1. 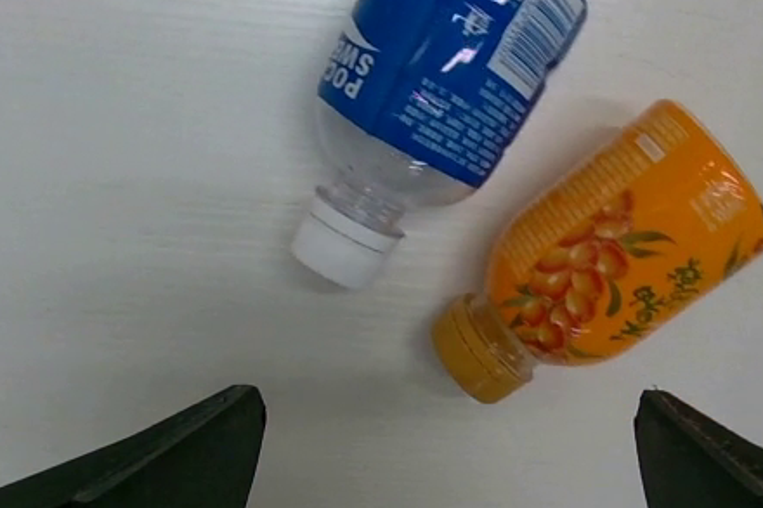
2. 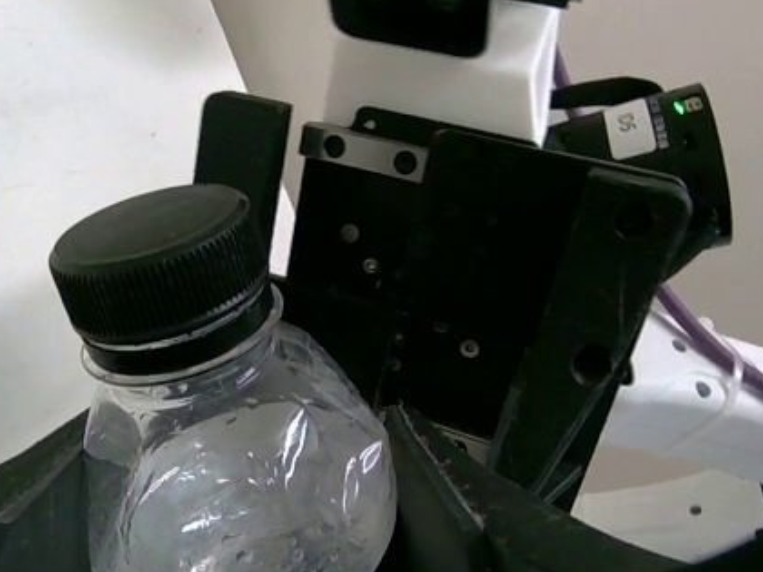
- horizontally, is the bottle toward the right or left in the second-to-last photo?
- Right
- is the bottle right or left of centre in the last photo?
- Left
